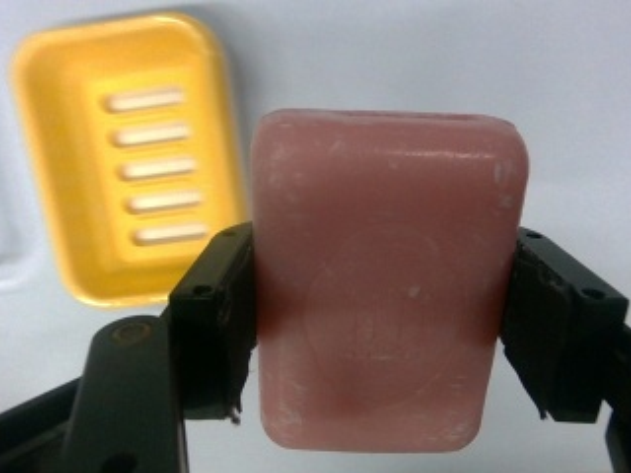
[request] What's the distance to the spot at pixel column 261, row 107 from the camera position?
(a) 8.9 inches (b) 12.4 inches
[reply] a
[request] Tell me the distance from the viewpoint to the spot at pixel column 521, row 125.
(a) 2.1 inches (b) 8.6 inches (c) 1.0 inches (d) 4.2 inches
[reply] b
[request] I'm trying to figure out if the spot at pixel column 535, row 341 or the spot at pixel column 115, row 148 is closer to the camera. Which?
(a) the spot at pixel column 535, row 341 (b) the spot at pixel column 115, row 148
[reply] a
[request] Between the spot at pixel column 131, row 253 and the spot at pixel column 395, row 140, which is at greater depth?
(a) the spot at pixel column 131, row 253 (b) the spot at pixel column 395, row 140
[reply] a
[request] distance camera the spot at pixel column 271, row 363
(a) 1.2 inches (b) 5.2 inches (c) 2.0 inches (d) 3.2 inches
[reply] d
